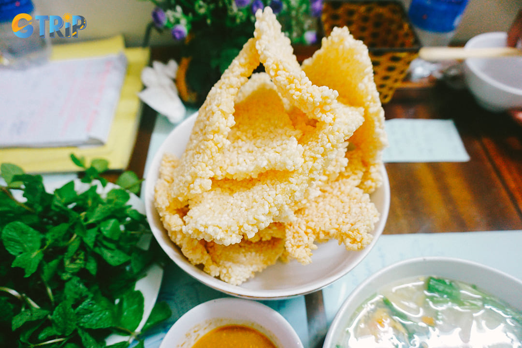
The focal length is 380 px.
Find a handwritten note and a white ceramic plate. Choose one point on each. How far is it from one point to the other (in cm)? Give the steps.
Handwritten note: pixel (423, 141), depth ≈ 45.5 cm
White ceramic plate: pixel (273, 274), depth ≈ 33.0 cm
Offset in the image plane ≈ 22.4 cm
Depth offset = 45.5 − 33.0 = 12.5 cm
Distance = √(offset in the image plane² + depth offset²) = √(22.4² + 12.5²) = 25.7 cm
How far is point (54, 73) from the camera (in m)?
0.517
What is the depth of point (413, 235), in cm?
38.5
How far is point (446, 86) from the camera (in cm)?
51.1
